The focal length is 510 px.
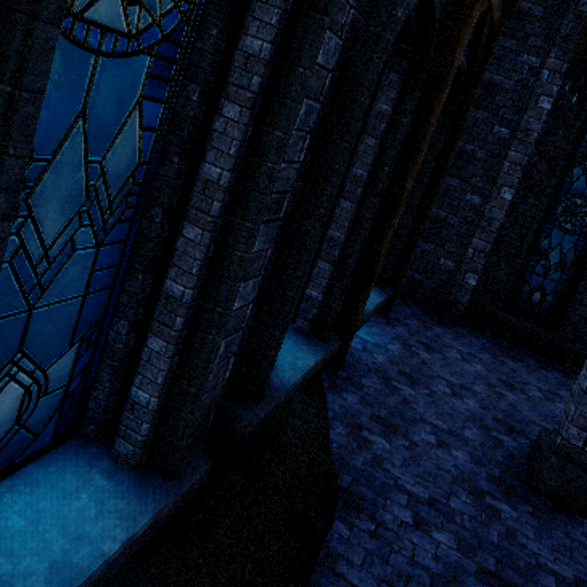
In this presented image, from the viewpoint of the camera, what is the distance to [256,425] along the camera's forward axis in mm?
4910

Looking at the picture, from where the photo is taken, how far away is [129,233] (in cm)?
334

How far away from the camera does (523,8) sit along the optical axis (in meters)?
8.95

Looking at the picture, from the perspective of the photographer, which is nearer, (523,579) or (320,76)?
(320,76)

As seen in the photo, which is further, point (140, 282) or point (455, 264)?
point (455, 264)

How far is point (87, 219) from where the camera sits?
117 inches

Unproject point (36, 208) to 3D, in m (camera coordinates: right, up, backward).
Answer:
(-1.22, 0.44, -2.63)

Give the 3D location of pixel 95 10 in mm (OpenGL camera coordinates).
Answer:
(-896, 1306, -2319)

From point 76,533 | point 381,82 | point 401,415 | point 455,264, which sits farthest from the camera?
point 455,264

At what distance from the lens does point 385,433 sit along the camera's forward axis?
20.9 feet

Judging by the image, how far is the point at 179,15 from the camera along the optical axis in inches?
108

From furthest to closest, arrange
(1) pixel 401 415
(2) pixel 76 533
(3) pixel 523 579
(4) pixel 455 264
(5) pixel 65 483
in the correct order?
(4) pixel 455 264
(1) pixel 401 415
(3) pixel 523 579
(5) pixel 65 483
(2) pixel 76 533

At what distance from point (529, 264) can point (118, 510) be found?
30.8 ft

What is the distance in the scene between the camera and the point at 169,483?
3.93m

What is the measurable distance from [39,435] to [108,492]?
1.85 ft

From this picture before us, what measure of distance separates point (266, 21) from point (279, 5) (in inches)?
4.6

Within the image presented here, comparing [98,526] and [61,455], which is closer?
[98,526]

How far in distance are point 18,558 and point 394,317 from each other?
303 inches

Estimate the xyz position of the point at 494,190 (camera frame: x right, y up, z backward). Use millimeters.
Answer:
(4162, 2126, -9945)

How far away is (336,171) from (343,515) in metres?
3.10

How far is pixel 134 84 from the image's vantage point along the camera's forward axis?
2.74 metres

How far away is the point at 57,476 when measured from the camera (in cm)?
363

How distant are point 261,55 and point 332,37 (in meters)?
0.85
